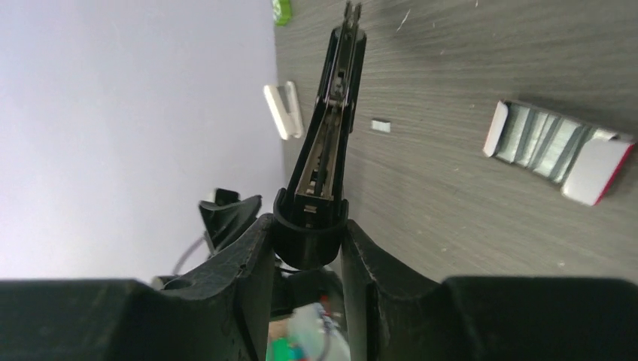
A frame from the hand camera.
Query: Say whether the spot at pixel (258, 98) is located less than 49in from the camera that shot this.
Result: Yes.
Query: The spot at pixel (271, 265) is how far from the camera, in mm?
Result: 132
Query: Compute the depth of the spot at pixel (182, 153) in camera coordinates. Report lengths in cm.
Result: 74.1
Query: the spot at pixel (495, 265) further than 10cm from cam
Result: Yes.
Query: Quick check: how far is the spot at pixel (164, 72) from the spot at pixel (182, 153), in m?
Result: 0.175
